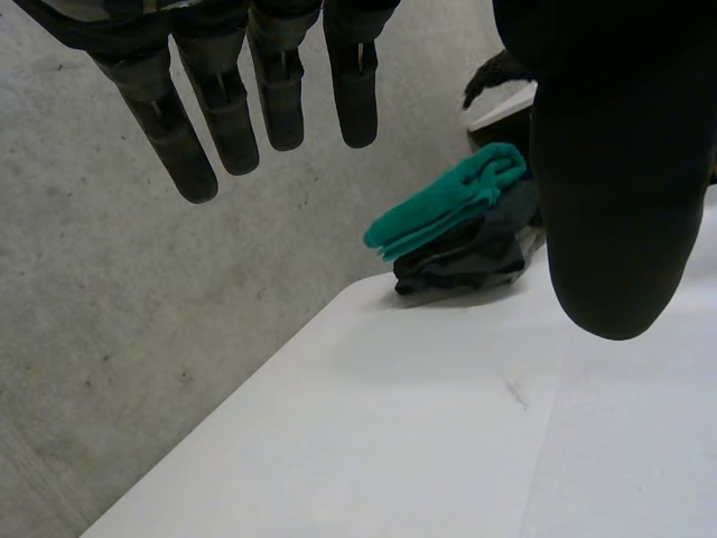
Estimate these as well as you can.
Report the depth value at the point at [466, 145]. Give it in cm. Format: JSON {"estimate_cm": 166.9}
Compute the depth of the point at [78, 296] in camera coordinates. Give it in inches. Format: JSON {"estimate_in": 23.8}
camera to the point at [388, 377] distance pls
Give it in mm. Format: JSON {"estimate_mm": 531}
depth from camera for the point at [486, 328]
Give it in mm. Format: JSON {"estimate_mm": 525}
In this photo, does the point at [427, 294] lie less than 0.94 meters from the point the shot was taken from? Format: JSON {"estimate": true}
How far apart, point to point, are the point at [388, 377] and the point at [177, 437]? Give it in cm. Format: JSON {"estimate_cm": 36.1}
